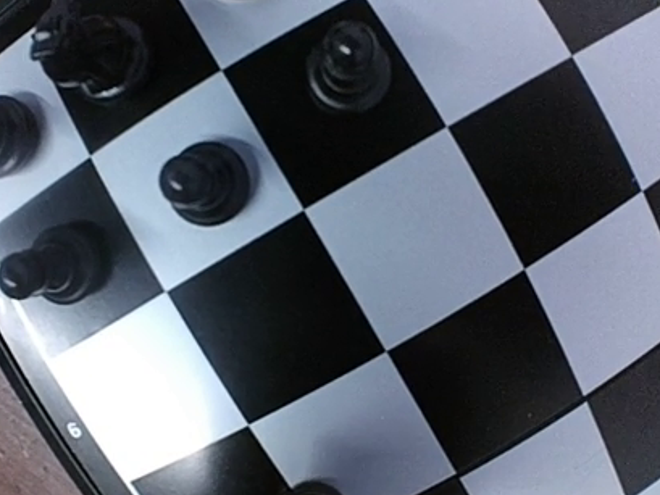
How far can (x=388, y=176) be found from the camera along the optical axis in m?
0.102

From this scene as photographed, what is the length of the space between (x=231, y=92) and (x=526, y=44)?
59 millimetres

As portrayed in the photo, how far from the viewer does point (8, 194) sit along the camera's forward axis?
10.2cm

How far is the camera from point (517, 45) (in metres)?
0.100

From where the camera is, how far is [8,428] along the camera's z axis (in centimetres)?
12.3

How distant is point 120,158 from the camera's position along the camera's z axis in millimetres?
102

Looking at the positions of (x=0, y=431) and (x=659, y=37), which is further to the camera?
(x=0, y=431)

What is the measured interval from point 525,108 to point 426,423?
65 millimetres

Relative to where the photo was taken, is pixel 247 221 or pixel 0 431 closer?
pixel 247 221

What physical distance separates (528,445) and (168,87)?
0.341 feet

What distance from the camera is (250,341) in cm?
10.5

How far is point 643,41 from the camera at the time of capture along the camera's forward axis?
10.0 centimetres

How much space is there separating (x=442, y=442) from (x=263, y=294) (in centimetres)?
4.8

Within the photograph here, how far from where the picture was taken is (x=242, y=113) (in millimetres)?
101

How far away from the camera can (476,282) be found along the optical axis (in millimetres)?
104

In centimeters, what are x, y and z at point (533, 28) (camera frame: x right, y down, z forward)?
(4.1, -4.4, 10.0)

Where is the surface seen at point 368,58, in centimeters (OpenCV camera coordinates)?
(0.6, -2.9, 8.0)

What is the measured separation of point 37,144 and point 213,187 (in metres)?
0.044

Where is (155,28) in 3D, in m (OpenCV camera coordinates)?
(-0.034, -0.044, 0.100)

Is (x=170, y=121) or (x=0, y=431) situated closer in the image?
(x=170, y=121)
